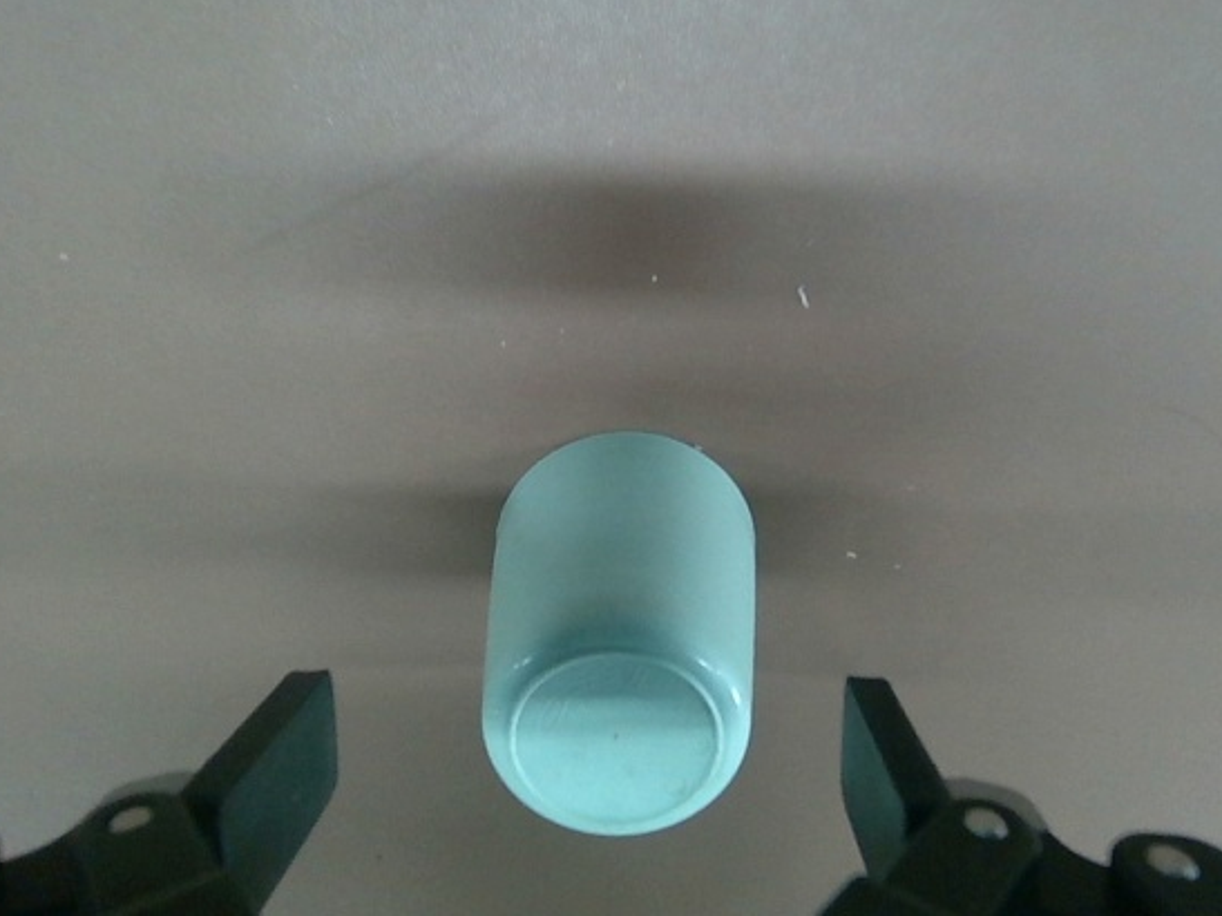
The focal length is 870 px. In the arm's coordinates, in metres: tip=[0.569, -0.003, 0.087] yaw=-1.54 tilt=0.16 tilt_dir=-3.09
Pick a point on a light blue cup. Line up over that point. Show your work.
Light blue cup: pixel (622, 579)
Spot straight below the gripper: (599, 695)
Offset right in the picture ≈ 0.004 m
Offset up in the picture ≈ 0.014 m
Picture right, in the arm's axes = (cos(yaw), sin(yaw)) = (cos(-1.54), sin(-1.54)) = (0.031, -1.000)
Picture up, in the arm's axes = (-sin(yaw), cos(yaw)) = (1.000, 0.031)
Move = offset right × picture right + offset up × picture up = 0.004 × (0.031, -1.000) + 0.014 × (1.000, 0.031) = (0.014, -0.004) m
Target = tip + move = (0.569, -0.003) + (0.014, -0.004) = (0.583, -0.007) m
Distance to move = √(0.014² + (-0.004)²) = 0.015 m
Already lined up (within 0.02 m)? 0.015 < 0.02, so yes
